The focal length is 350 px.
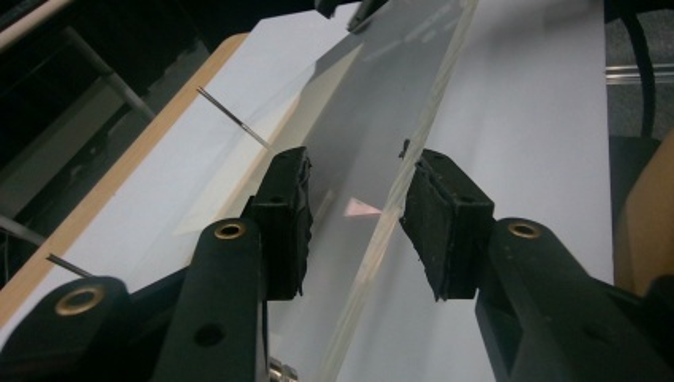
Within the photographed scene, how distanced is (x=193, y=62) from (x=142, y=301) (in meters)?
2.672

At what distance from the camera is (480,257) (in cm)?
8.1

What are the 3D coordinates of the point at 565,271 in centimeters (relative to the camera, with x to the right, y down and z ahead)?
(4.2, 1.5, 6.3)

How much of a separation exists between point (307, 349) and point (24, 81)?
212.4 centimetres

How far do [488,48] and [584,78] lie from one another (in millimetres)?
102

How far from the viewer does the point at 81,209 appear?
0.476 metres

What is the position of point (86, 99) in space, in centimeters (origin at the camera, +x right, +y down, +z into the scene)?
(-116.5, -42.7, 159.0)

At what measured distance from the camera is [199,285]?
0.061 meters

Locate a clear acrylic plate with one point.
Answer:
(374, 88)

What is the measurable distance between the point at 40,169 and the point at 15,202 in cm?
16.1

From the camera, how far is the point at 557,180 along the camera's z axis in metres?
0.246

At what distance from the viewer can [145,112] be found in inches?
69.89

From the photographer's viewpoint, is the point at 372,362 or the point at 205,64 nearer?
the point at 372,362

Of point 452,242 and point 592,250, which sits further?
point 592,250

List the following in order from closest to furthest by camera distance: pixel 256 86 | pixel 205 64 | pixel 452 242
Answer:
pixel 452 242 < pixel 256 86 < pixel 205 64

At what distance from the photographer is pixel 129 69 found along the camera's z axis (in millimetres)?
2159

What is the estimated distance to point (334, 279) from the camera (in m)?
0.257

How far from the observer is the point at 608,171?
0.237 metres
